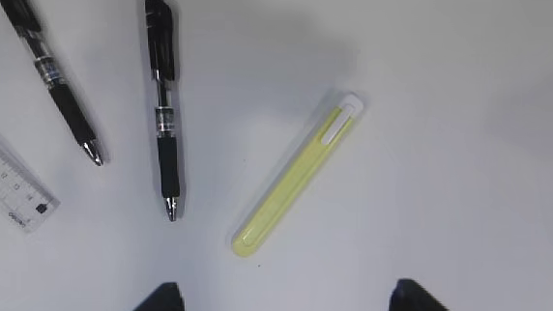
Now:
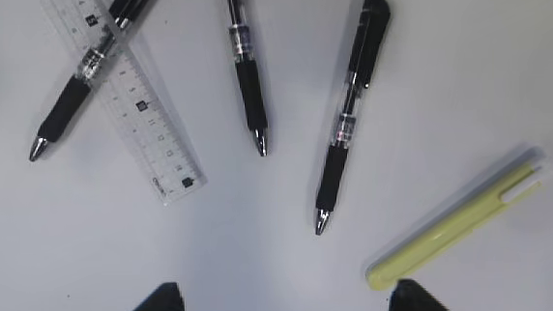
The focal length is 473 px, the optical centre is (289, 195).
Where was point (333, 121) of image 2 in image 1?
[154, 117]
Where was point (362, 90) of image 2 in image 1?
[168, 83]
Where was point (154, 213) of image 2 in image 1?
[20, 245]
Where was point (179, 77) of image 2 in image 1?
[6, 118]
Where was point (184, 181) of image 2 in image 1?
[37, 208]
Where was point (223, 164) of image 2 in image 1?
[70, 183]
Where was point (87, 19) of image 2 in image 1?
out of view
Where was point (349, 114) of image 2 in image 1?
[164, 106]
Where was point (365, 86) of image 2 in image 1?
[171, 79]
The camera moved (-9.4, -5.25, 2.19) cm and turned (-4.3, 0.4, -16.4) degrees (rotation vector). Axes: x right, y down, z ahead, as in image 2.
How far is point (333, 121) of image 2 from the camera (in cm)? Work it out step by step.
Same point in image 1: (154, 117)
Lens distortion: small
With the camera's turn undone = (154, 117) rotated by (4.3, -0.4, 16.4) degrees = (181, 44)
Disparity in x = 181 − 333 = -152 px
Pixels from centre = 181 − 289 = -108 px
Depth = (focal length × move right − pixels from centre × move ahead) ÷ disparity = (473 × (-9.4) − (-108) × 2.19) ÷ (-152) = (-4446.2 − (-236.52)) ÷ (-152) = -4209.68 ÷ (-152) = 27.7 cm
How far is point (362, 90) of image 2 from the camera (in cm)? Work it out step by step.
Same point in image 1: (168, 83)
Lens distortion: small
With the camera's turn undone = (168, 83) rotated by (4.3, -0.4, 16.4) degrees = (204, 14)
Disparity in x = 204 − 362 = -158 px
Pixels from centre = 204 − 289 = -85 px
Depth = (focal length × move right − pixels from centre × move ahead) ÷ disparity = (473 × (-9.4) − (-85) × 2.19) ÷ (-158) = (-4446.2 − (-186.15)) ÷ (-158) = -4260.05 ÷ (-158) = 27.0 cm
